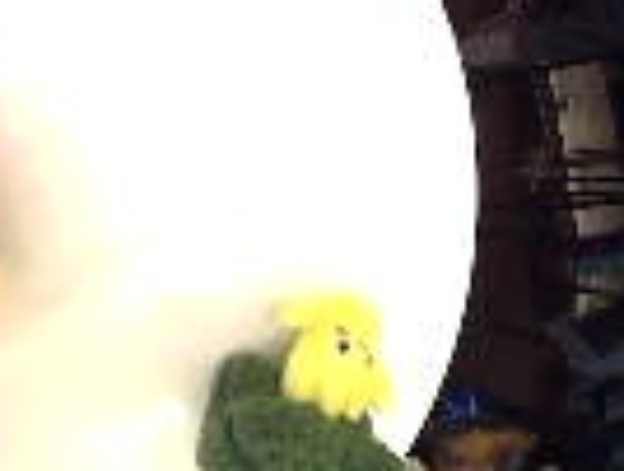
Q1. what is distance of point (188, 324) to the camera
In centimeters, please.
A1. 22.0 cm

Q2. Would point (547, 277) be more than 110 cm from the camera in this shot? Write 1 for yes and 0 for no.
A2. 1

Q3. I want to know how far point (72, 100) is from the camera. In centimeters, please.
A3. 16.7 cm

Q4. From where the camera is, is point (48, 118) the more distant one compared to point (295, 58)? Write 1 for yes and 0 for no.
A4. 0

